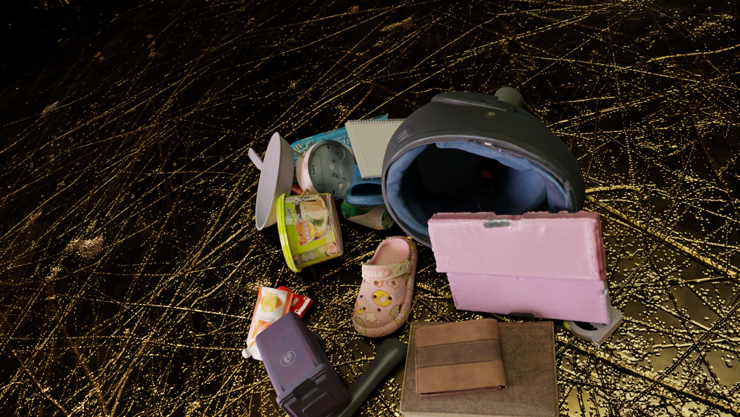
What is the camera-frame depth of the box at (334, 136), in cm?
116.6
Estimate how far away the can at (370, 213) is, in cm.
100.3
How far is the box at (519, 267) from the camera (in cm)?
73.2
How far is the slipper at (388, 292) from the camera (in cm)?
87.4
